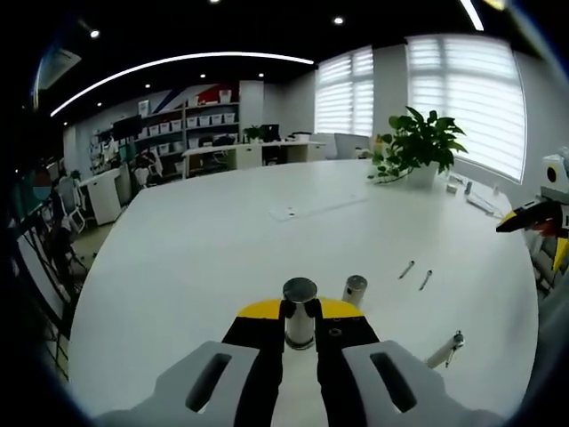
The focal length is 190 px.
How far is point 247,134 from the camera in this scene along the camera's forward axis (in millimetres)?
2971

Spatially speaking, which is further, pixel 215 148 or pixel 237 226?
pixel 215 148

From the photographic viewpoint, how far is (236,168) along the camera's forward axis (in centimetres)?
266.4

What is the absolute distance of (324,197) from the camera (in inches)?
21.17

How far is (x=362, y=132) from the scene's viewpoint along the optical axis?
2.906 m

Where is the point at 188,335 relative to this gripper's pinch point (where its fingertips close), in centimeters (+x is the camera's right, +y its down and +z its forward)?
(-12.3, 7.1, 3.6)

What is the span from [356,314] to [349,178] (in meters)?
0.729

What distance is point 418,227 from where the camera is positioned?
381 millimetres

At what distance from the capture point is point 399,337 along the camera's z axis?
0.155 m

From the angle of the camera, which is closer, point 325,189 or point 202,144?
point 325,189

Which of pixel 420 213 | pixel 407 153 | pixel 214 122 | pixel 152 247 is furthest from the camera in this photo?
pixel 214 122

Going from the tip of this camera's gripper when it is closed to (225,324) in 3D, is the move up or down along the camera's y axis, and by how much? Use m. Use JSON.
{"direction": "down", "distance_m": 0.060}

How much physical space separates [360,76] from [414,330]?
3.681 meters

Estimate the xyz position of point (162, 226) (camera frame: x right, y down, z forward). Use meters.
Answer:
(-0.319, 0.020, 0.364)

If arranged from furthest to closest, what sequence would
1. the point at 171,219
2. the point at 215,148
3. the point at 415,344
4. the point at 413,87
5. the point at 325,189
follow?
the point at 215,148
the point at 413,87
the point at 325,189
the point at 171,219
the point at 415,344

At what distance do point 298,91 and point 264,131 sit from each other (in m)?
2.150

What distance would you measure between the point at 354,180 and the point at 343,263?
0.531 meters

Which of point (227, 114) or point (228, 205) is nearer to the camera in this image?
point (228, 205)

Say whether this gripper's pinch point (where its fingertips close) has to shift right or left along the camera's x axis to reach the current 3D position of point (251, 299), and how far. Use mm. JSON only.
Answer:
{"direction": "left", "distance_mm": 60}

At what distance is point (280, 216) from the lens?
1.382 feet

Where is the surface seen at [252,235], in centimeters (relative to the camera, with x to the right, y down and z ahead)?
(-8.3, 3.3, 34.7)

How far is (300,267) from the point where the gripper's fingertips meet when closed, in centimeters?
15.6

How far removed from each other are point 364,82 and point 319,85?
4.354 feet

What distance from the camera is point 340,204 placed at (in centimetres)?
49.5

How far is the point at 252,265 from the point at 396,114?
9.444 feet

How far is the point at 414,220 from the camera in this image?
0.413 metres

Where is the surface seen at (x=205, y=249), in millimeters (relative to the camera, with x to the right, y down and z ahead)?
(-159, 55, 299)
